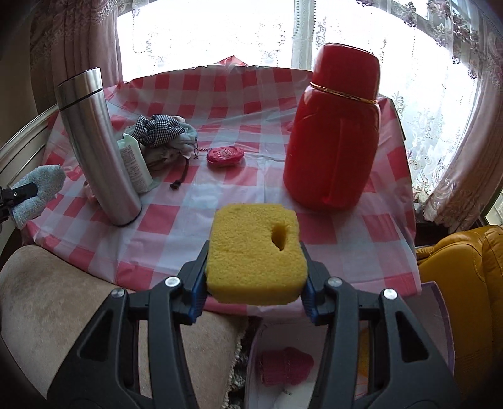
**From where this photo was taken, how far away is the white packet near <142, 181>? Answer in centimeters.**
28.1 cm

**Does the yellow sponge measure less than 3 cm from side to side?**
no

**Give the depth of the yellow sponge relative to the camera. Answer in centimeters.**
9.0 cm

